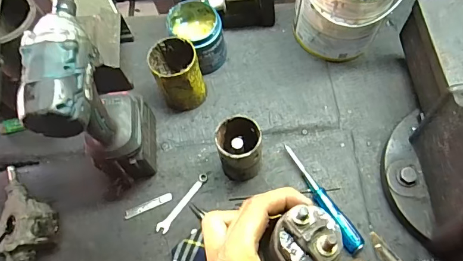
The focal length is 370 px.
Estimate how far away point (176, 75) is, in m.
0.592
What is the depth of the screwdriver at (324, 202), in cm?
58.4
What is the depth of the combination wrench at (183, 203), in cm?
59.6
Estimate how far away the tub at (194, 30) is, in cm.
66.8
